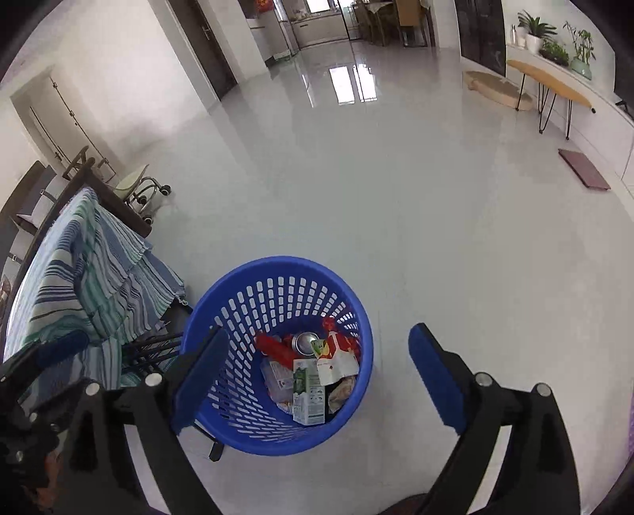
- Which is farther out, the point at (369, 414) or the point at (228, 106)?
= point at (228, 106)
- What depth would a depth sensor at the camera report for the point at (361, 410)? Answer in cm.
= 42.1
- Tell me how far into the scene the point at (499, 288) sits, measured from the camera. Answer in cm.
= 45.9
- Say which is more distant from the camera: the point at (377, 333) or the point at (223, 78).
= point at (223, 78)
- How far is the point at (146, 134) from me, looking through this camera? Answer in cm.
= 197.6
